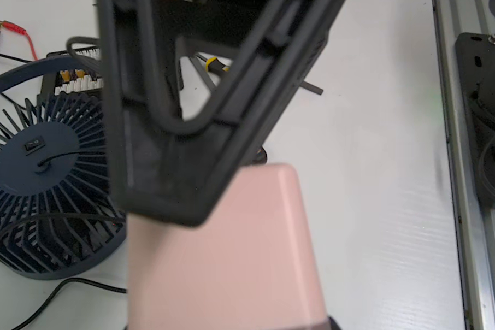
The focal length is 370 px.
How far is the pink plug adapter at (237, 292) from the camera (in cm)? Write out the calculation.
True size ~ 4.1 cm
Edges: (128, 311), (319, 278)
Apparent size = sqrt((319 - 128)**2 + (311 - 278)**2) = 194 px
Depth = focal length * true size / apparent size = 370 * 4.1 / 194 = 7.8 cm
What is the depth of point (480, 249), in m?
0.279
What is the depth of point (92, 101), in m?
0.299
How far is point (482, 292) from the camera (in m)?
0.261
